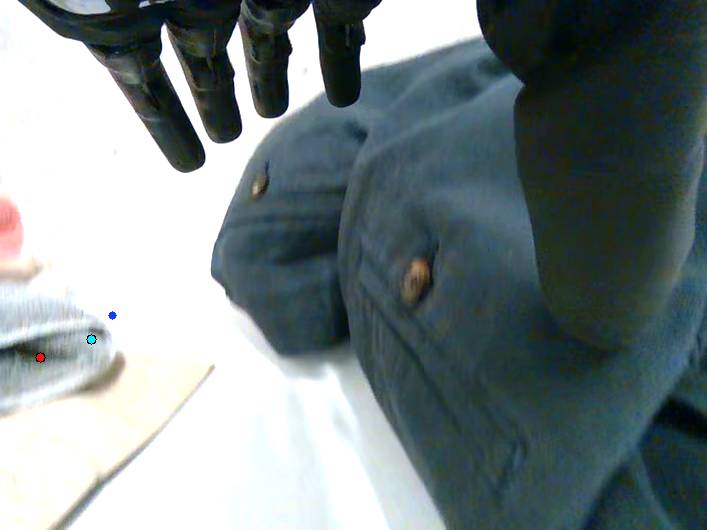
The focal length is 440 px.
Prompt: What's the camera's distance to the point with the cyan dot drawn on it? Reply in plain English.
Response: I'd say 27 cm.

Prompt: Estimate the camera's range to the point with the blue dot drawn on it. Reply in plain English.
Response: 42 cm or so.

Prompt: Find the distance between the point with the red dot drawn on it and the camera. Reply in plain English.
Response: The point with the red dot drawn on it sits about 26 cm away.

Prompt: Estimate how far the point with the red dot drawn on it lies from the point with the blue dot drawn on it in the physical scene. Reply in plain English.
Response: About 16 cm apart.

